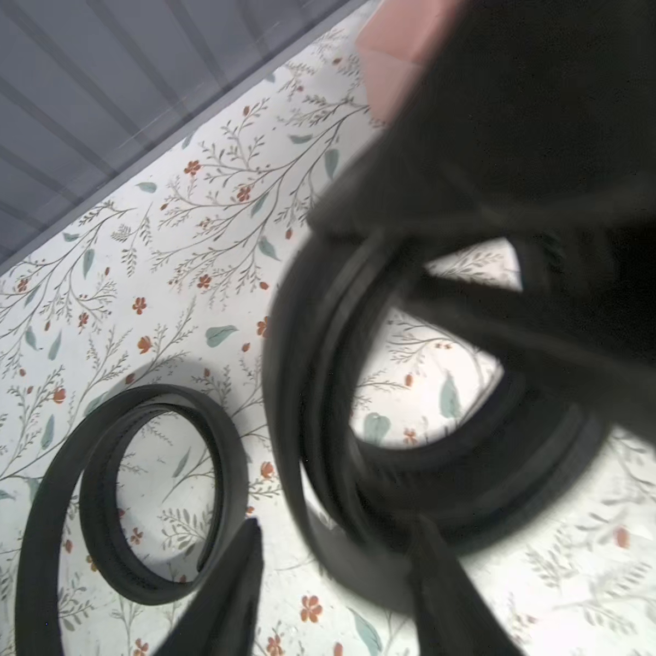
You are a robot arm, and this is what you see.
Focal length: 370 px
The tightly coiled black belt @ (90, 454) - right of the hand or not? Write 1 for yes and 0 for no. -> 0
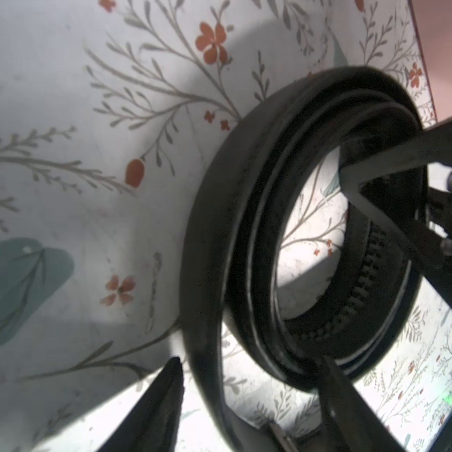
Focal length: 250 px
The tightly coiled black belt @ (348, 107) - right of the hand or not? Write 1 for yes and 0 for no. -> 1
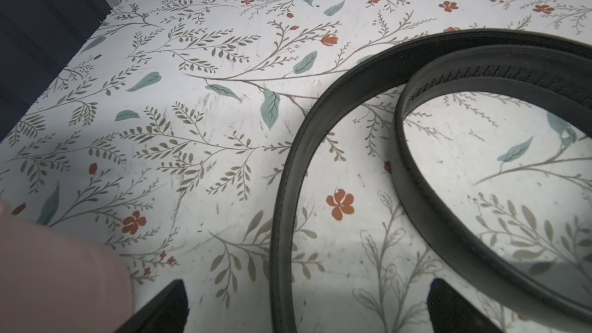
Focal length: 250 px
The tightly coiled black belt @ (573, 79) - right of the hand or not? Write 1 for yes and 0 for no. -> 1
